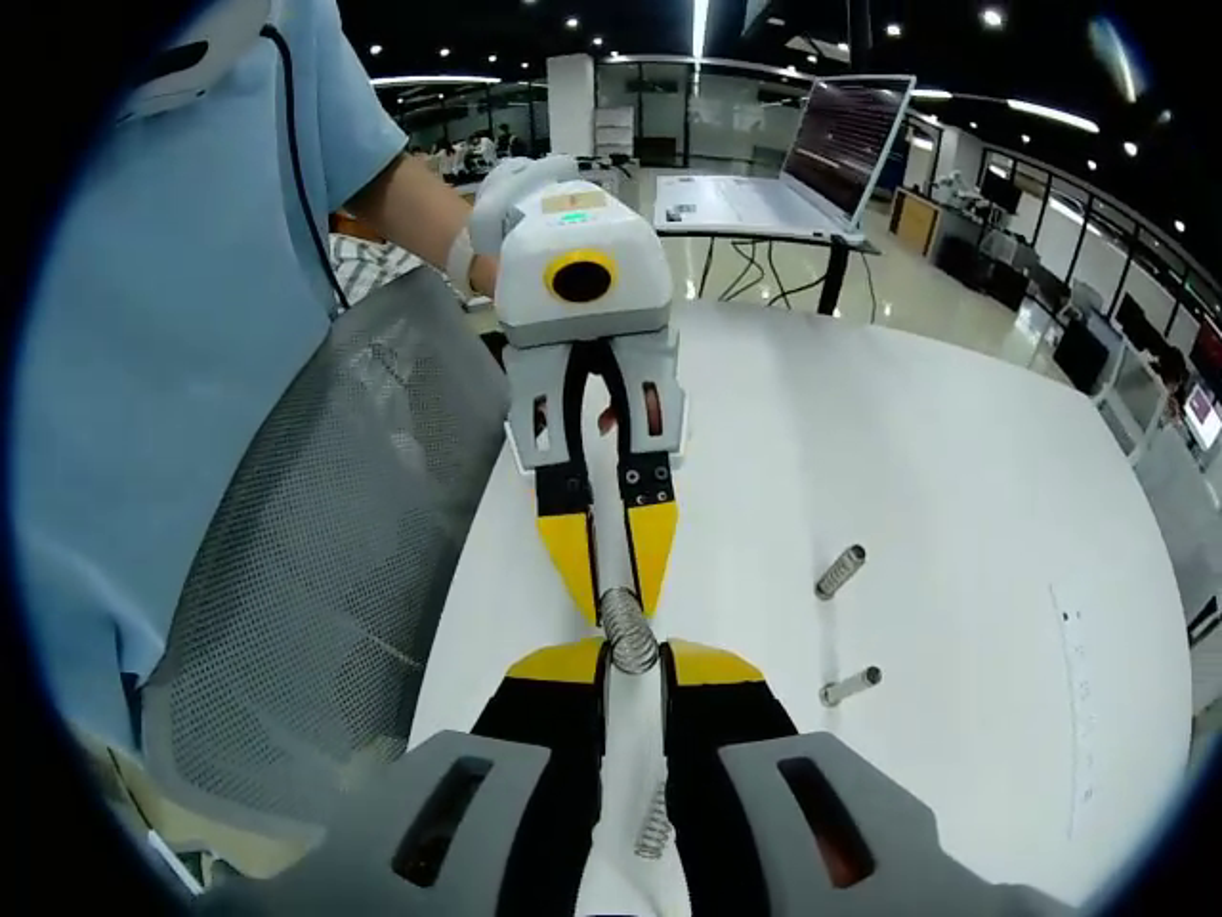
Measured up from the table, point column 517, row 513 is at 0.0 centimeters.
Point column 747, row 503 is 0.0 centimeters above the table.
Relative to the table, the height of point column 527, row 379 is 15.1 centimeters.
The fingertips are 12.2 centimeters off the table.
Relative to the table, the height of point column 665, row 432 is 13.2 centimeters.
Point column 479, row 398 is 3.0 centimeters above the table.
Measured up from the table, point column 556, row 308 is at 19.3 centimeters.
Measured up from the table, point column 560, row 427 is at 13.8 centimeters.
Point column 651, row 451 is 12.7 centimeters above the table.
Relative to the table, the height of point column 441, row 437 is 3.3 centimeters.
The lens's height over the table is 25.7 centimeters.
